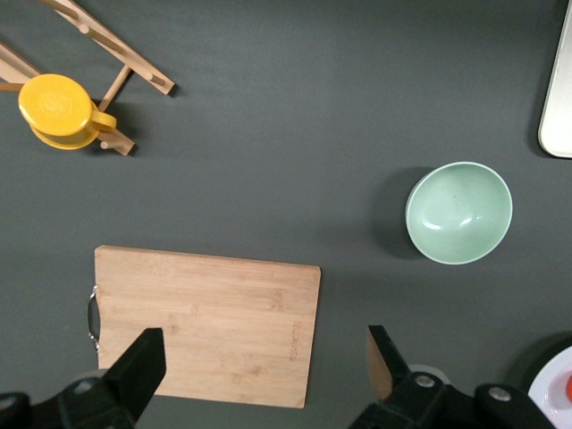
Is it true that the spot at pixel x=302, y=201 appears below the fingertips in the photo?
No.

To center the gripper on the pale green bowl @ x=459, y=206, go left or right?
Right.

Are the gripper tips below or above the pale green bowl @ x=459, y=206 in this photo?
Below.

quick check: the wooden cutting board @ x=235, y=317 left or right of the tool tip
Left.

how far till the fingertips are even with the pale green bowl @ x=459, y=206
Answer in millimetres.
324 mm.

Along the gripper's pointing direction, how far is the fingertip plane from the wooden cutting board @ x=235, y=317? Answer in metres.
0.346 m.

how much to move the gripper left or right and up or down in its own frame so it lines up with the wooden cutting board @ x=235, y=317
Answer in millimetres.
Left: 70 mm; down: 118 mm.

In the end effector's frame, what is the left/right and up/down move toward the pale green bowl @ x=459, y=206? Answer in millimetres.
Right: 249 mm; up: 51 mm.

